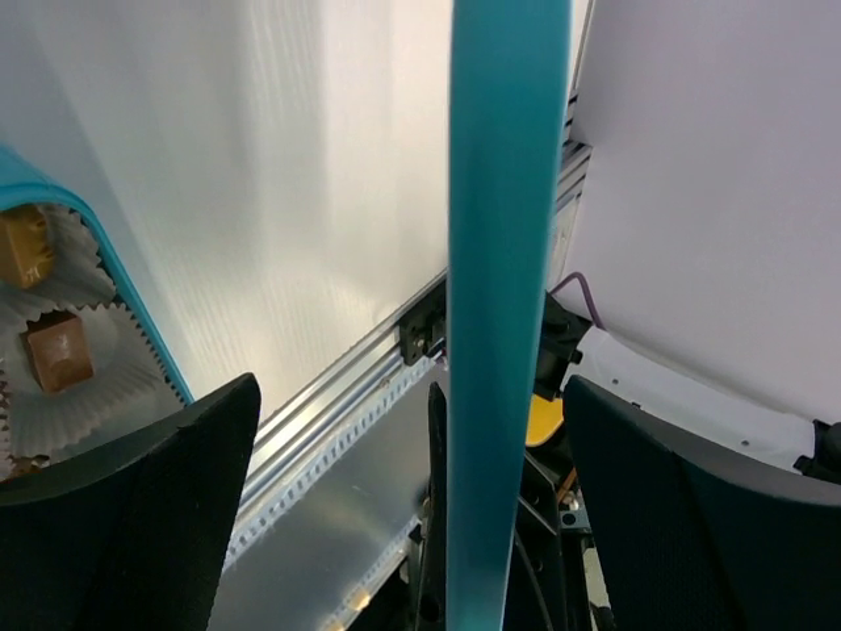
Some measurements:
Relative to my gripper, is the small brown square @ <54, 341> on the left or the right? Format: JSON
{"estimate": "left"}
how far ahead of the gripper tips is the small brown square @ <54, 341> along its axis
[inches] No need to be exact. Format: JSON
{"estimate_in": 2}
